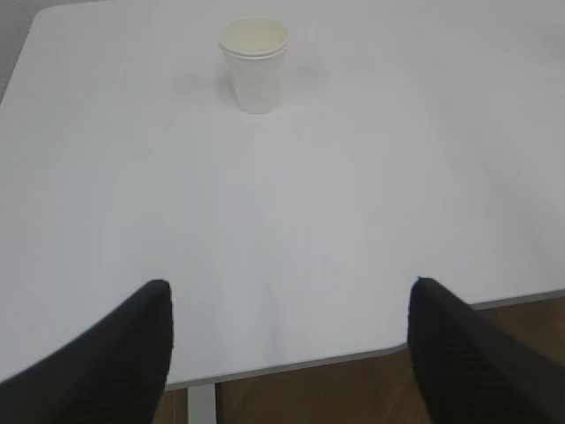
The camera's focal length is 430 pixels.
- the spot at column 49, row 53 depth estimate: 59.1cm
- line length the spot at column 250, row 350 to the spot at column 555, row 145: 38.3cm
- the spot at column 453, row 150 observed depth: 46.7cm
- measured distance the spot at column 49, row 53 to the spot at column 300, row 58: 34.0cm
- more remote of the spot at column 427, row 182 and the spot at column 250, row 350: the spot at column 427, row 182
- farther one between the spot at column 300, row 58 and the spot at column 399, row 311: the spot at column 300, row 58
